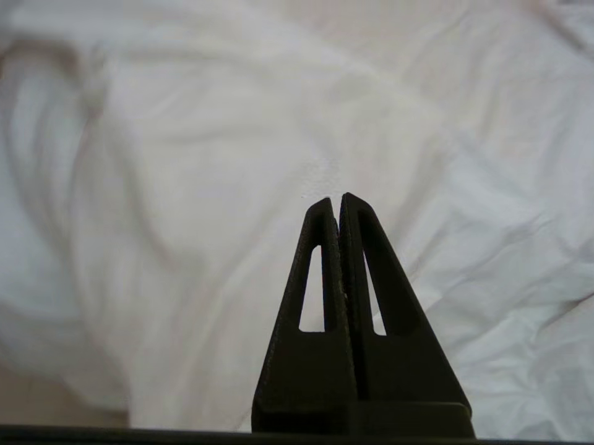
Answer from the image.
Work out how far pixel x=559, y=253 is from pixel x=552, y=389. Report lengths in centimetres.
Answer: roughly 16.5 cm
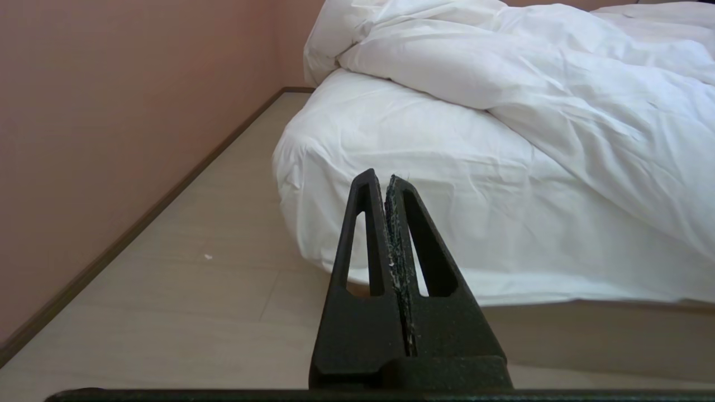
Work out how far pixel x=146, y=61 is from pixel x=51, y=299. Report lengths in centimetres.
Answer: roughly 81.4 cm
